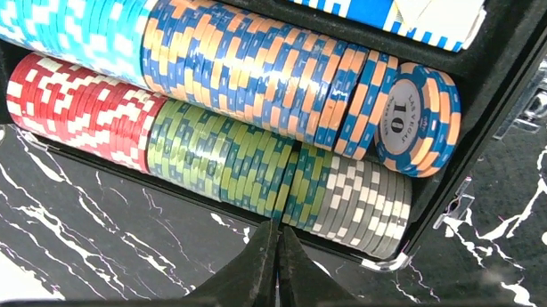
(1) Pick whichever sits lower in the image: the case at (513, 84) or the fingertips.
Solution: The fingertips
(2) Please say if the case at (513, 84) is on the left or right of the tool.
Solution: Right
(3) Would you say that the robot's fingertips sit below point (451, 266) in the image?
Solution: No
